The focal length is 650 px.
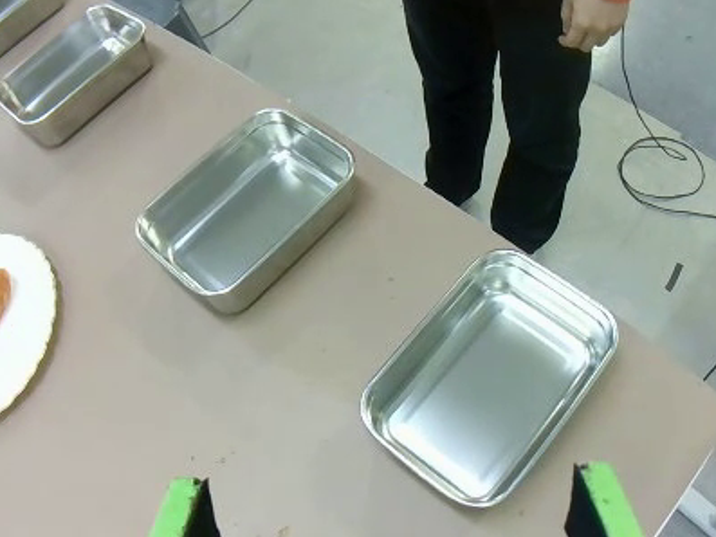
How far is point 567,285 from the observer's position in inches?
19.15

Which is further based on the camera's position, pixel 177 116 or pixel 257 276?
pixel 177 116

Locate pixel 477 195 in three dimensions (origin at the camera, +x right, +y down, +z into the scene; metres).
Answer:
(0.304, -0.189, 1.650)

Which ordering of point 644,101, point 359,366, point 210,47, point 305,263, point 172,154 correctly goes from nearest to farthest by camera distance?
1. point 359,366
2. point 305,263
3. point 172,154
4. point 644,101
5. point 210,47

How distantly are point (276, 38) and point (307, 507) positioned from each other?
6.175 ft

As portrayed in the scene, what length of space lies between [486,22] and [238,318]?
0.76 metres

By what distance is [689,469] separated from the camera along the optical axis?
45.2 centimetres

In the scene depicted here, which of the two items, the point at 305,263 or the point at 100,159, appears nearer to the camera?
the point at 305,263

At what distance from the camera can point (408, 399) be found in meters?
0.51

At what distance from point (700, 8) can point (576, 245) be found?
3.855 ft

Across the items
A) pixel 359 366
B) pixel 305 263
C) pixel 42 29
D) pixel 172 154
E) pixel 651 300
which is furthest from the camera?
pixel 651 300

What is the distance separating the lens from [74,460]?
512mm

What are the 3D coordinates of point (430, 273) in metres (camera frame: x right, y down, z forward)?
(0.062, 0.004, 0.564)

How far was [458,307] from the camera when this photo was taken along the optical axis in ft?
1.68

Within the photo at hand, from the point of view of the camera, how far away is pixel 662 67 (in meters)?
1.83

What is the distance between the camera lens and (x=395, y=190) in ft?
2.01

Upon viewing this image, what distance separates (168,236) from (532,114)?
72.7cm

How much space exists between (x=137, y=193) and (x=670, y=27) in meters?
1.95

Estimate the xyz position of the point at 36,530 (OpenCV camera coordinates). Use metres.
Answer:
(-0.278, 0.222, 0.483)

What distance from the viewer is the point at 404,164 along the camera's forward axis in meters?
1.74

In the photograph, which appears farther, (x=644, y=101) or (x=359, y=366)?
(x=644, y=101)

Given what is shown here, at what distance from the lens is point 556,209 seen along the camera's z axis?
1.38 m

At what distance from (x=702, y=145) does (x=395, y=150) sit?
2.909ft
